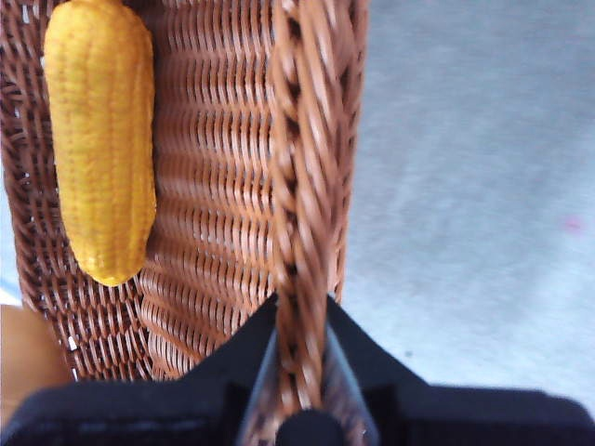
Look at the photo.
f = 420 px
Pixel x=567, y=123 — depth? 23.3 centimetres.
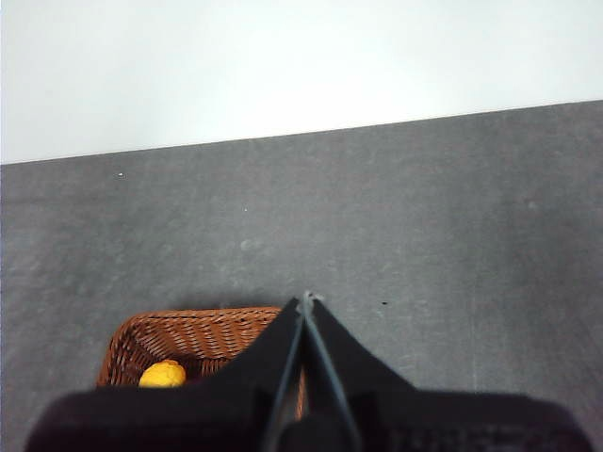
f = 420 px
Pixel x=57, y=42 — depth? 53.2 centimetres.
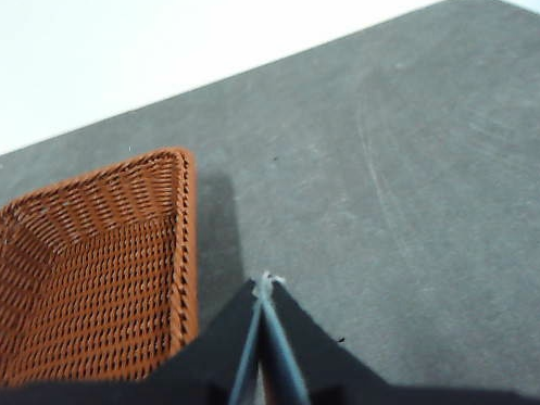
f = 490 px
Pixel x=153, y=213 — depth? 46.2 centimetres.
